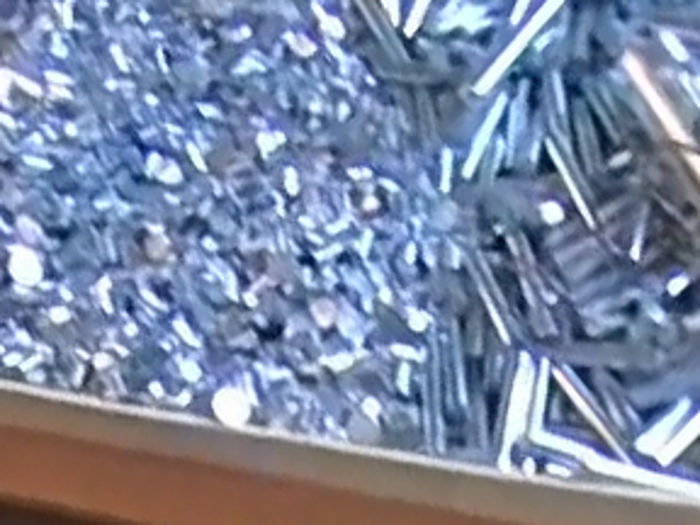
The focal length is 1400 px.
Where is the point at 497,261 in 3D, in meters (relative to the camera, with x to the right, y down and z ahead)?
(0.034, 0.000, 0.324)

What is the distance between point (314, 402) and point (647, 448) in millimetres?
72

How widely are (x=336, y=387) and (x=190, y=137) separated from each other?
0.281ft

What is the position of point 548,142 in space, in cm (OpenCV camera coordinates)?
(4.8, -2.9, 33.6)

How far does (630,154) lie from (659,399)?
65mm

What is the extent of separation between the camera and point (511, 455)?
292 mm

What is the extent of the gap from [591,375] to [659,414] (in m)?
0.018

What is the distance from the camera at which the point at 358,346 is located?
31.1cm

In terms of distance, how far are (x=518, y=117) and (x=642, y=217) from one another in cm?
4.2

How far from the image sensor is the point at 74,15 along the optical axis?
1.203 feet

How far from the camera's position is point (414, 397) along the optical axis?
0.304m

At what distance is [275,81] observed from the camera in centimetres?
35.9

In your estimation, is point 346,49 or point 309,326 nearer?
point 309,326

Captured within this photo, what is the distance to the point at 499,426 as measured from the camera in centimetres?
29.7

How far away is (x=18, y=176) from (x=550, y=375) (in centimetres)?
13.6

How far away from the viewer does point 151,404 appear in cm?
30.3

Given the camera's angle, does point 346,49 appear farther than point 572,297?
Yes

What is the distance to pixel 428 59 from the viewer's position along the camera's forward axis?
0.357 metres

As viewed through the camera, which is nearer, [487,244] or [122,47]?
[487,244]

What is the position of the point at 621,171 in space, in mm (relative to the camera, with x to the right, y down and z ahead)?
(64, -22, 328)

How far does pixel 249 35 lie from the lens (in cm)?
36.5
